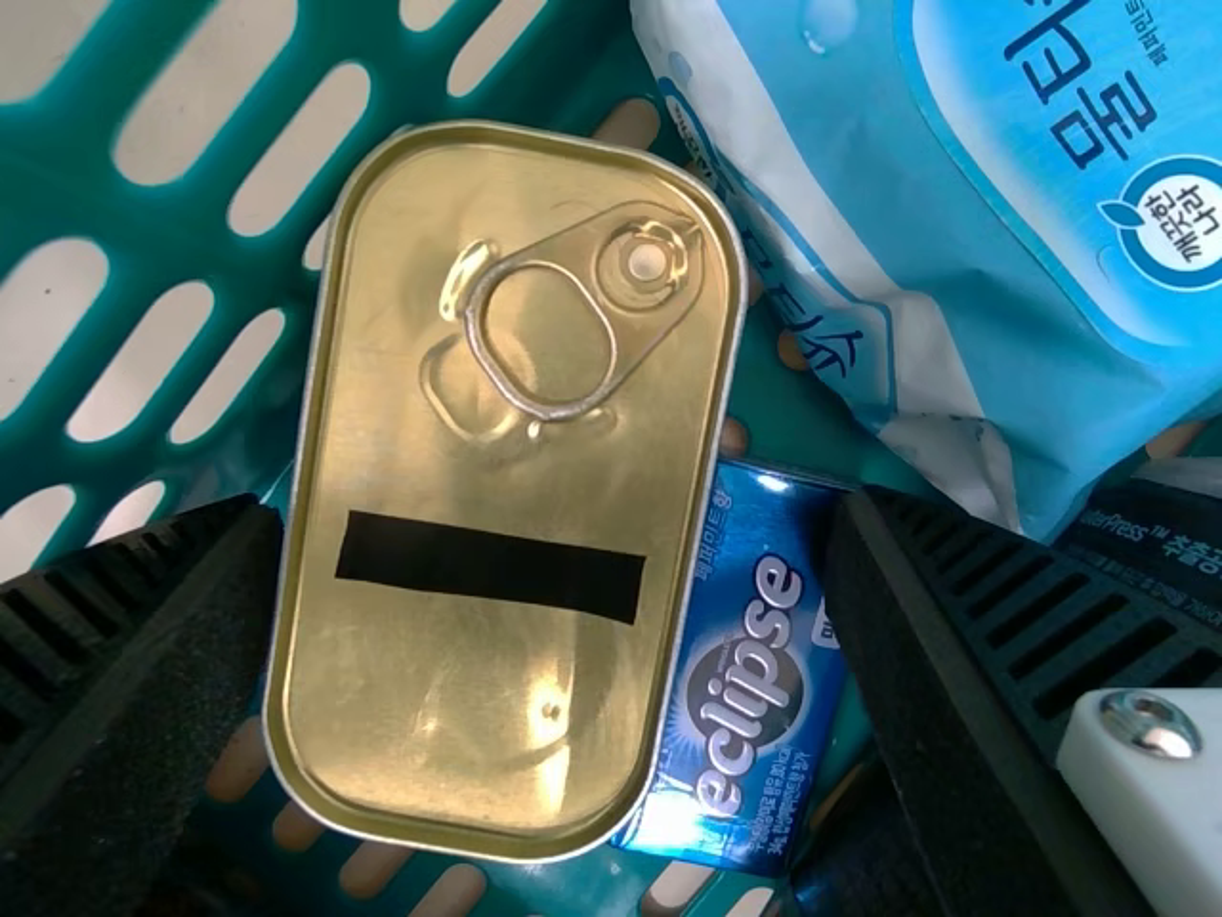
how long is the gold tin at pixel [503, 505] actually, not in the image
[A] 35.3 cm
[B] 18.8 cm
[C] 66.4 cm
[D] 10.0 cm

[D] 10.0 cm

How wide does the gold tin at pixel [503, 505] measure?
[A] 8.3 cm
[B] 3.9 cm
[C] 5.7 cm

[C] 5.7 cm

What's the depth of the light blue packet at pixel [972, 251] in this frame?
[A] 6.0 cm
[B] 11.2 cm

[B] 11.2 cm

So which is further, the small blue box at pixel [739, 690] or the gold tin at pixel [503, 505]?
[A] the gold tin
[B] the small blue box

[B] the small blue box

